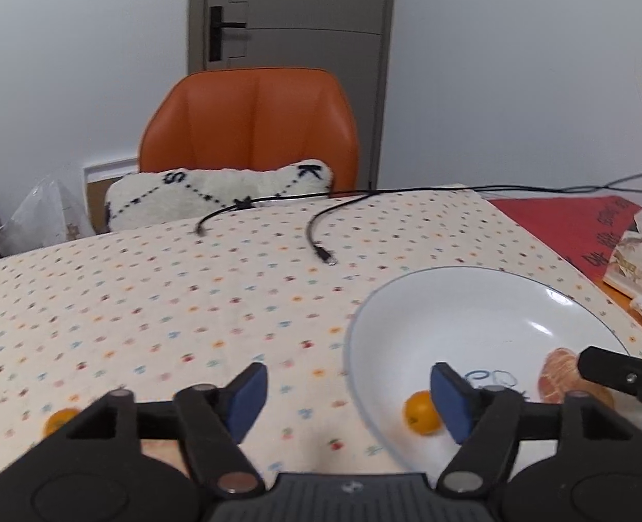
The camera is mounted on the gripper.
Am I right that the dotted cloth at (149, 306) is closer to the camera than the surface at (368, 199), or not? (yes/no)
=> Yes.
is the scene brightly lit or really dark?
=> fairly bright
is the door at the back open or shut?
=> shut
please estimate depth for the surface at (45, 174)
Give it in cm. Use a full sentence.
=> The camera sees the surface at (45, 174) at a depth of 133.5cm.
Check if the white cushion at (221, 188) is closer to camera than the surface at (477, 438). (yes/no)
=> No.
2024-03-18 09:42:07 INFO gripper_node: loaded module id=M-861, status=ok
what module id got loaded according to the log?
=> M-861
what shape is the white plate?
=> round
